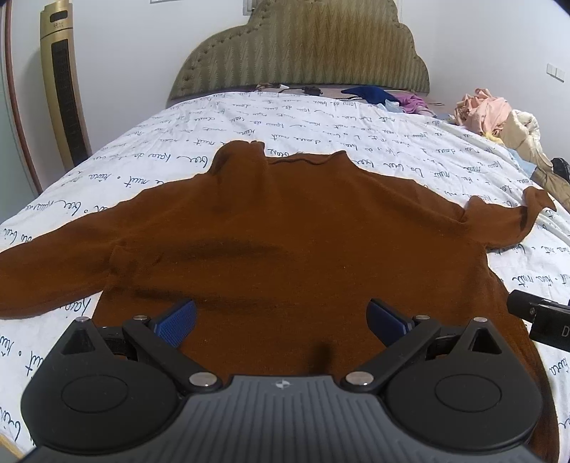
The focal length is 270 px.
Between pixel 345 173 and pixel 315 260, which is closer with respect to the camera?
pixel 315 260

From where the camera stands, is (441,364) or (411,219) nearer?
(441,364)

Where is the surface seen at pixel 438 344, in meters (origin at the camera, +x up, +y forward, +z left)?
(-0.041, 0.083, -0.060)

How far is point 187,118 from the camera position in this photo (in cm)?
53.7

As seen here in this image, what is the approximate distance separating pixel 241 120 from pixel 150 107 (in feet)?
2.55

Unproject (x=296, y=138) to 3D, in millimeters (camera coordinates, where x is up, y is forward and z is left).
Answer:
(184, 478, -27)

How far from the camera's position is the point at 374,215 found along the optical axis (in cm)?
30.4

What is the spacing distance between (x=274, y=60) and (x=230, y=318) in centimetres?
133.2

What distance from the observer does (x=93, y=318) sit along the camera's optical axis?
6.67 inches

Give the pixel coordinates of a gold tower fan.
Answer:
[64,92]

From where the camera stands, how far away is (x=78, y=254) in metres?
0.22

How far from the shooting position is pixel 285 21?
101.3 cm

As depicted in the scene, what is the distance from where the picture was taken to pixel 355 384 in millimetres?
57

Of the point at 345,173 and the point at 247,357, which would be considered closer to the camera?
the point at 247,357

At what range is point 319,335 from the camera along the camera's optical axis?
18.5 centimetres

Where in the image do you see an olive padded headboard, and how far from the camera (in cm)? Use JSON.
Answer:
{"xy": [302, 46], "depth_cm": 115.0}

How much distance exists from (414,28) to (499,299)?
2.25m

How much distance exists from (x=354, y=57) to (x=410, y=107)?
0.58 metres

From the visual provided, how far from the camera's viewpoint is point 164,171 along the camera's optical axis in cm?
34.8

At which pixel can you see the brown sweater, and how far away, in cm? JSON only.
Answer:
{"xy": [292, 242], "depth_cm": 25.9}
